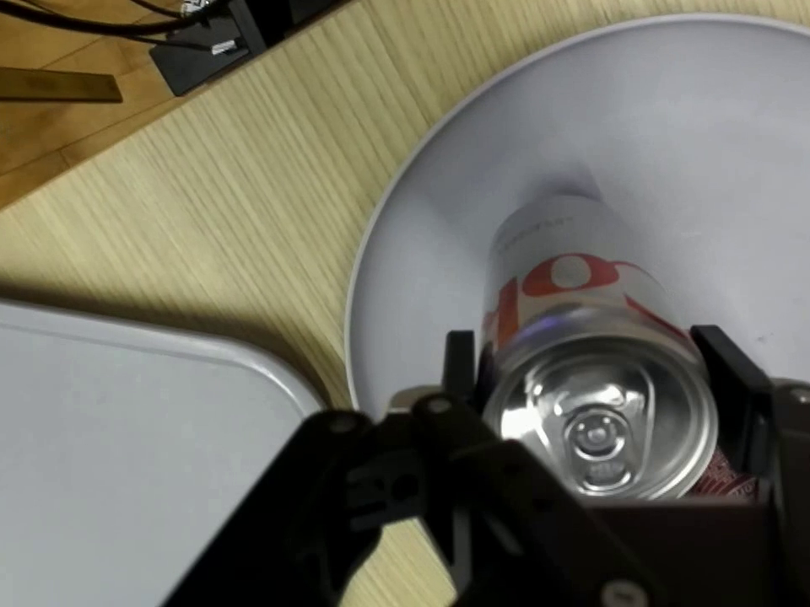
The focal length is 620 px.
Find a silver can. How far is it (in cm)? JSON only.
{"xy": [594, 378], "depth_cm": 14.1}
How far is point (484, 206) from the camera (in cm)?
24.9
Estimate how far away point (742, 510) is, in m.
0.093
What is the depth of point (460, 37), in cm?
23.4
